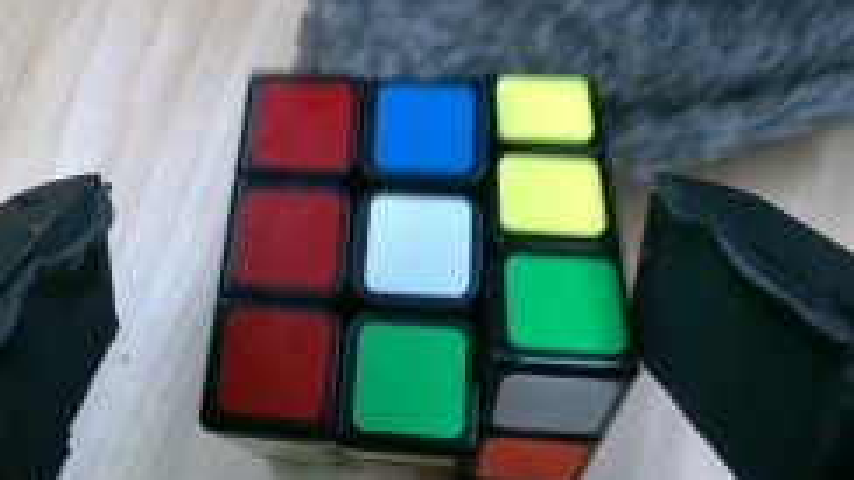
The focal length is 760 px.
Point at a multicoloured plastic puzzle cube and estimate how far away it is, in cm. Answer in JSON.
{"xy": [421, 282], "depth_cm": 9.8}
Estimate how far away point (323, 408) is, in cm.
9.3
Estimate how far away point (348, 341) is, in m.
0.096
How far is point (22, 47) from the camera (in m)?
0.210
